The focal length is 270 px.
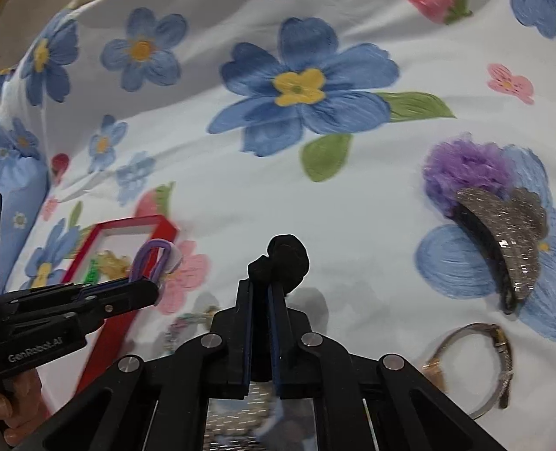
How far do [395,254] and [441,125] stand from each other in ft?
0.529

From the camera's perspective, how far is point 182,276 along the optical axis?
24.6 cm

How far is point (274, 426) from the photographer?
0.446 feet

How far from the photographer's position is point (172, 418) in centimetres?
4.7

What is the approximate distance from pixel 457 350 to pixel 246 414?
0.137m

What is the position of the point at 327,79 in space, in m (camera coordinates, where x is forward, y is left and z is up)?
(0.335, -0.074, 0.206)

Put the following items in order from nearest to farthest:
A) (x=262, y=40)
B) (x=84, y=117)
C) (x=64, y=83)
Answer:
(x=262, y=40) → (x=64, y=83) → (x=84, y=117)

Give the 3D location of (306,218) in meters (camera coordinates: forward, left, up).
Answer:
(0.228, -0.024, 0.006)

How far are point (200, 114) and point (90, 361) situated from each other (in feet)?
1.285

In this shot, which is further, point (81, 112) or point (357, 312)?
point (81, 112)

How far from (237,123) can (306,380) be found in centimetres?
35.5

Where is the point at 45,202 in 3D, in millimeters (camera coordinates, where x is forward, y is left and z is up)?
(539, 647, 59)

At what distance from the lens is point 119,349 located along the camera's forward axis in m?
0.213

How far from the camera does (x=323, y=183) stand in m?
0.242

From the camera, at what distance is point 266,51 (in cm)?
36.2

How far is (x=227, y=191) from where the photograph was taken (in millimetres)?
287

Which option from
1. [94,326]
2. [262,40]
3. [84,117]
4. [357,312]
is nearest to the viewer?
[94,326]

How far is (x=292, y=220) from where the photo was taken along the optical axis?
23.2 cm

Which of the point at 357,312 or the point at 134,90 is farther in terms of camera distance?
the point at 134,90

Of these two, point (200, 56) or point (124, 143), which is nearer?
point (200, 56)

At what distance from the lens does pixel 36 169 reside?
54.7 cm

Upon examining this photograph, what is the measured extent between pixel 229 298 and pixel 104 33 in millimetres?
522
